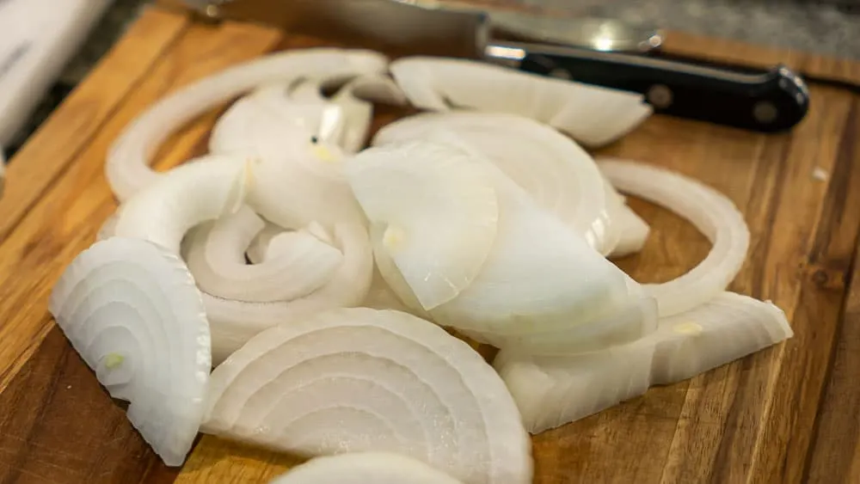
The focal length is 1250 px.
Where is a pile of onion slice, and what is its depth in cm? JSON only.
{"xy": [396, 271], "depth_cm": 35.5}
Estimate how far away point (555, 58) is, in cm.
42.7
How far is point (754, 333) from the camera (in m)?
0.35
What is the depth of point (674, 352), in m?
0.34
